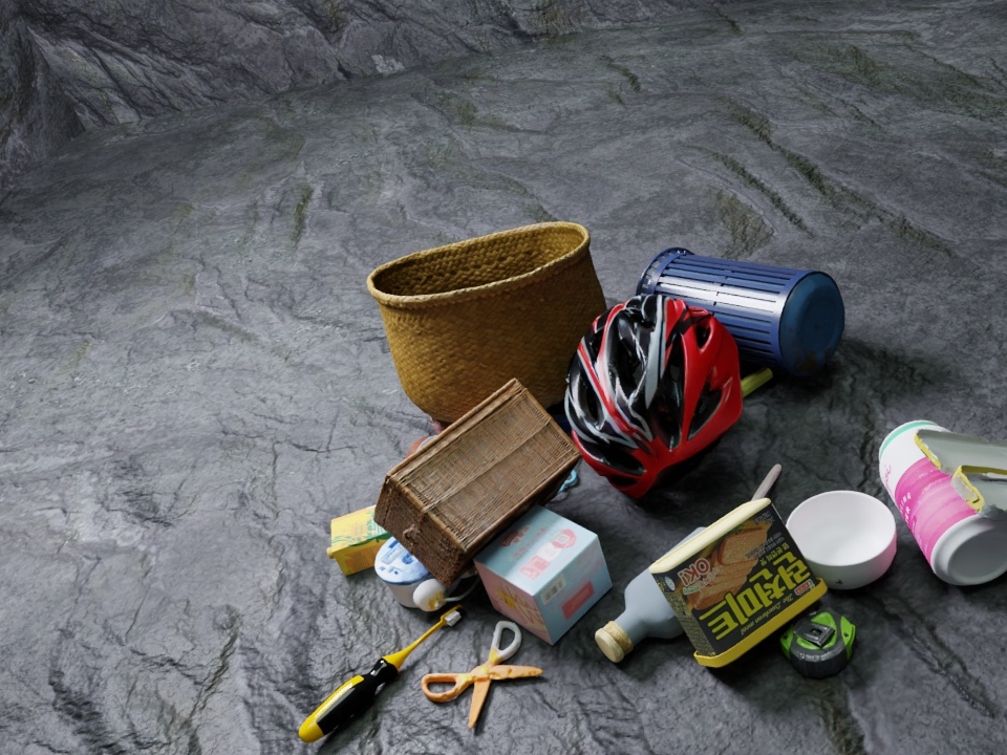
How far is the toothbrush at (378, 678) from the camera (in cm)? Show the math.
Edge pixels: (300, 740), (461, 609)
True span across the line of sight ≈ 20.6 cm
Apparent span = √((461 − 300)² + (740 − 609)²) = 208 px
Focal length ≈ 960 px
Distance from the camera = focal length × true span ÷ apparent span = 960 × 20.6 ÷ 208 = 95.1 cm
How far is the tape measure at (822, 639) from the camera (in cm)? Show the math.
Edge pixels: (779, 643), (855, 643)
True span across the line of sight ≈ 6.8 cm
Apparent span = 855 − 779 = 76 px
Distance from the camera = focal length × true span ÷ apparent span = 960 × 6.8 ÷ 76 = 85.9 cm
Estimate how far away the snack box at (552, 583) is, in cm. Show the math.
Edge pixels: (503, 615), (589, 529)
True span across the line of sight ≈ 12.4 cm
Apparent span = √((589 − 503)² + (615 − 529)²) = 122 px
Distance from the camera = focal length × true span ÷ apparent span = 960 × 12.4 ÷ 122 = 97.6 cm
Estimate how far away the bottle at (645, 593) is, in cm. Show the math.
Edge pixels: (704, 527), (610, 660)
True span across the line of sight ≈ 15.9 cm
Apparent span = √((704 − 610)² + (660 − 527)²) = 163 px
Distance from the camera = focal length × true span ÷ apparent span = 960 × 15.9 ÷ 163 = 93.6 cm
